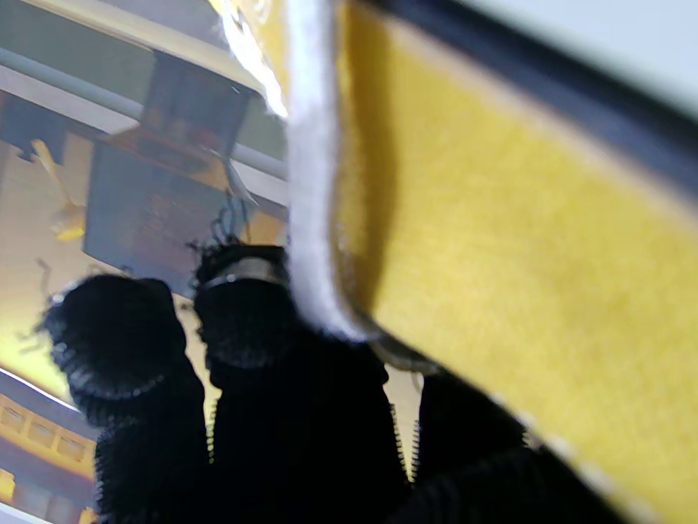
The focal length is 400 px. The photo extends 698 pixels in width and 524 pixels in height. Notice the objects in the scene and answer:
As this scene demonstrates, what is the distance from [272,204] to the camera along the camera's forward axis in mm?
469

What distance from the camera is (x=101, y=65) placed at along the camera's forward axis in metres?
0.406

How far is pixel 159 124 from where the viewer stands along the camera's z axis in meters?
0.430

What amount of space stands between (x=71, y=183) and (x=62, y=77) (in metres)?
0.114

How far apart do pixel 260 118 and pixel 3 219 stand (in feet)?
1.064

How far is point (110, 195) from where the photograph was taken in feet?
1.439

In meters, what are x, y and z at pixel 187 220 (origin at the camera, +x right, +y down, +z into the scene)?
(-0.194, -0.049, 0.458)

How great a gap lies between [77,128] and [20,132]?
2.51 inches

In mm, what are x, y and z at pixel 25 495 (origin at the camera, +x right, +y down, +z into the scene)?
(-453, 327, 498)

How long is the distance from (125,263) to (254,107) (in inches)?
9.47

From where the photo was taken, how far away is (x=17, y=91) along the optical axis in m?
0.400

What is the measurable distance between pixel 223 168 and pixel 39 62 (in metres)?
0.224

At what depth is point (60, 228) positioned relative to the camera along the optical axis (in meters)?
0.436

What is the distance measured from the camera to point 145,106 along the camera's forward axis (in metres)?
0.423

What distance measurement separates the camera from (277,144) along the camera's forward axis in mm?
453

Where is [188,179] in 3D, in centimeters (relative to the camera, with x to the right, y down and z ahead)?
(-18.9, -9.7, 44.9)

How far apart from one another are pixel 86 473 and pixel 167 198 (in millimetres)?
401

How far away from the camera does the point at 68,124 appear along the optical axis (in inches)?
16.37
